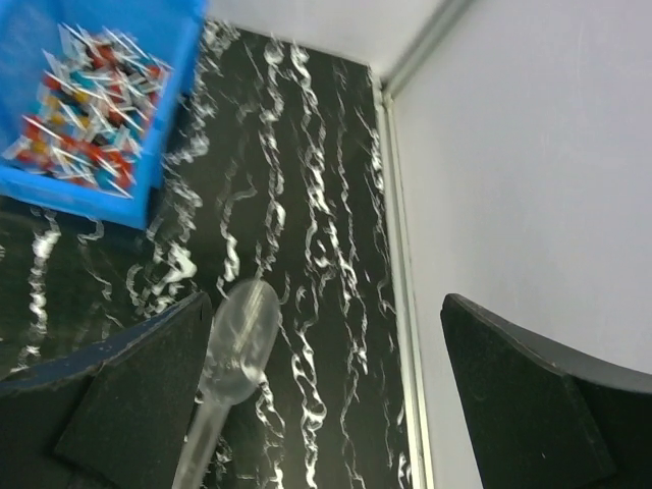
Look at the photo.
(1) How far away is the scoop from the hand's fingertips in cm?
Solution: It measures 30.0 cm.
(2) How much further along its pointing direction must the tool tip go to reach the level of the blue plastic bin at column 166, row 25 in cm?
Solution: Estimated 38.8 cm.
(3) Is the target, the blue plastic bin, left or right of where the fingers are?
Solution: For the blue plastic bin, it's left.
